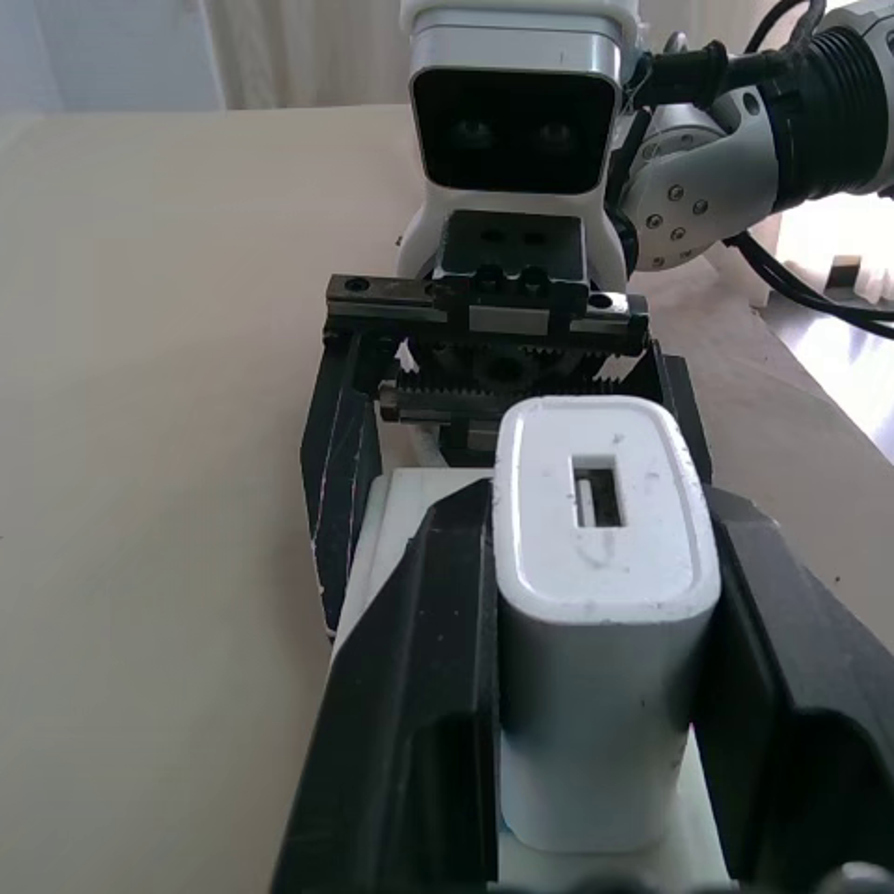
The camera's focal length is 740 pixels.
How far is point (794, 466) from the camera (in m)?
0.23
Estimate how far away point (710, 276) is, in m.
0.33
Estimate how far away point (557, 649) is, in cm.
7.1
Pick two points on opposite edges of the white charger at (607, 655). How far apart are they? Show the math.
Actual span ≈ 5.5 cm
Endpoints: (607, 397), (607, 852)
Span in pixels = 852 − 397 = 455 px
